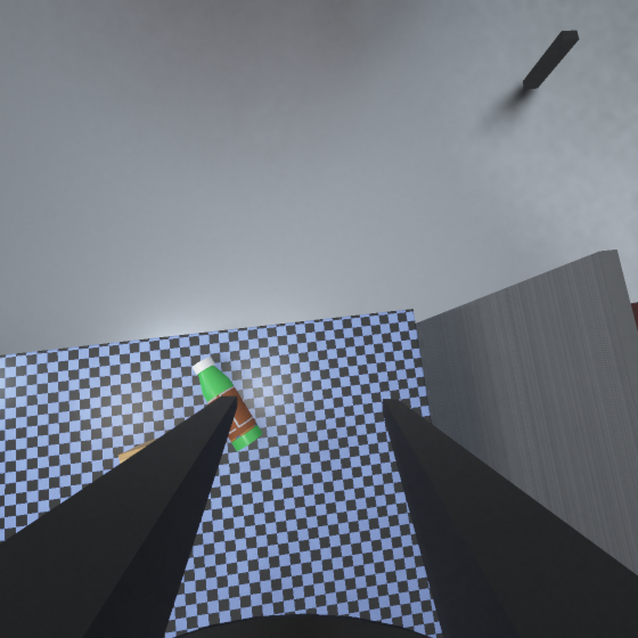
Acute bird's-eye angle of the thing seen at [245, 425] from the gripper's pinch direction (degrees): 56 deg
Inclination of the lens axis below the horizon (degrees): 81 deg
